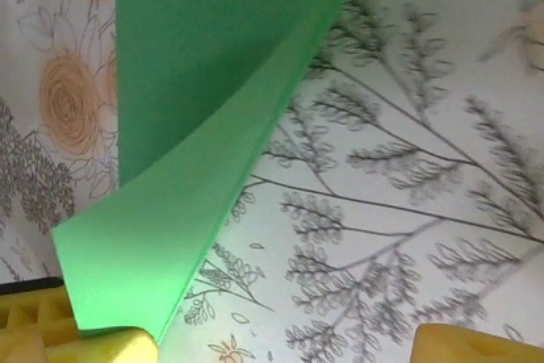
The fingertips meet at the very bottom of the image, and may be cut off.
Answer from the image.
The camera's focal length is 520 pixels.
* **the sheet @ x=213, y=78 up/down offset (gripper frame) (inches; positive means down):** -1.2
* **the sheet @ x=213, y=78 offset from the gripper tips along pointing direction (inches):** 2.8
